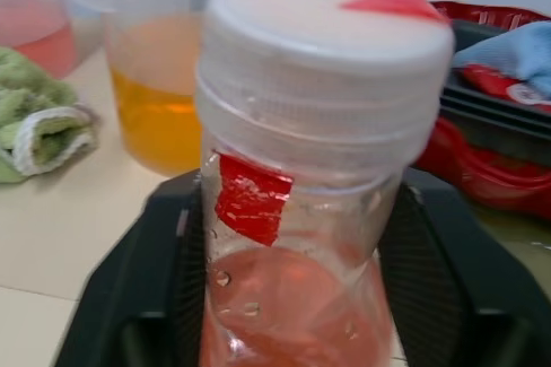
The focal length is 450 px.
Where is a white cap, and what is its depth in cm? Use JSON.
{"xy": [321, 70], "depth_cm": 5.6}
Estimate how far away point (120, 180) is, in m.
0.321
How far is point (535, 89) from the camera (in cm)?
25.6
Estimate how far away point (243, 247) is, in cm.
7.7
